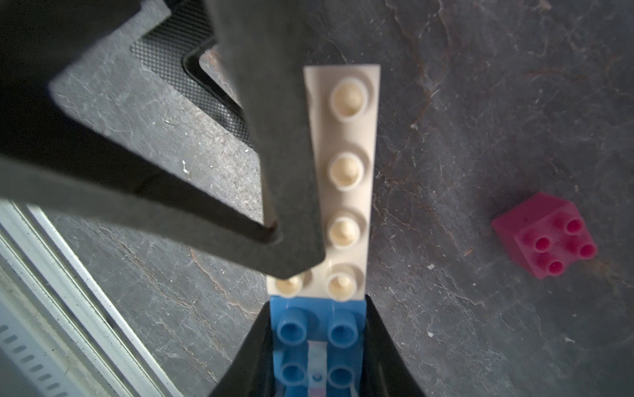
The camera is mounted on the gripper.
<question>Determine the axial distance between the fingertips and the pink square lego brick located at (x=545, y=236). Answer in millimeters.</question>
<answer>33</answer>
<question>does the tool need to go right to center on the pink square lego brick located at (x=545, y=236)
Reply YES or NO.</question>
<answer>YES.</answer>
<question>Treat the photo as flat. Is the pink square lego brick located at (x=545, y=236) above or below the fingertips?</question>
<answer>Above.</answer>
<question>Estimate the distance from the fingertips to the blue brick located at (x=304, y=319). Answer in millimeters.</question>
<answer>19</answer>
